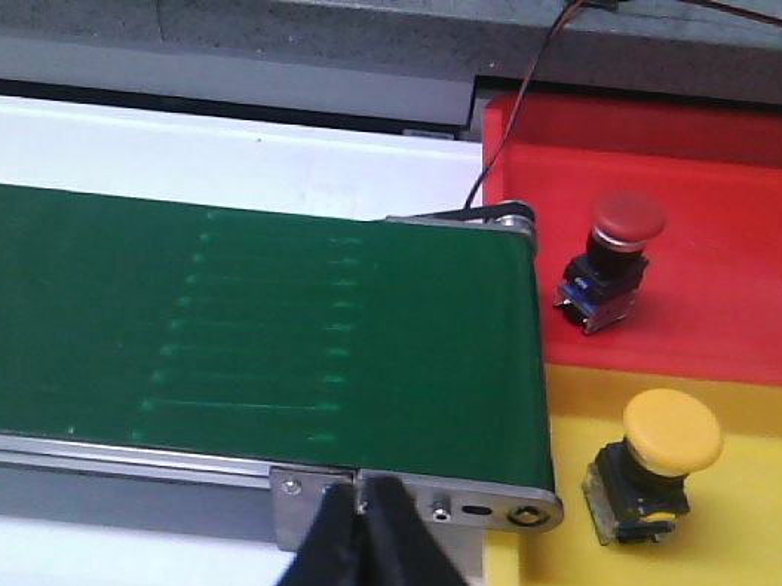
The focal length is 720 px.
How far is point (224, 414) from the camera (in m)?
0.295
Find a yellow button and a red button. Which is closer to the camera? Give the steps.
Yellow button: pixel (674, 430), depth ≈ 28.7 cm
Red button: pixel (626, 215), depth ≈ 36.9 cm
Compare the depths: 28.7 < 36.9
Closer: yellow button
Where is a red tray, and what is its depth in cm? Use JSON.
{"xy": [736, 304], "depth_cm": 43.7}
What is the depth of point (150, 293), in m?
0.337
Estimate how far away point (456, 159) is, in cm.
52.9
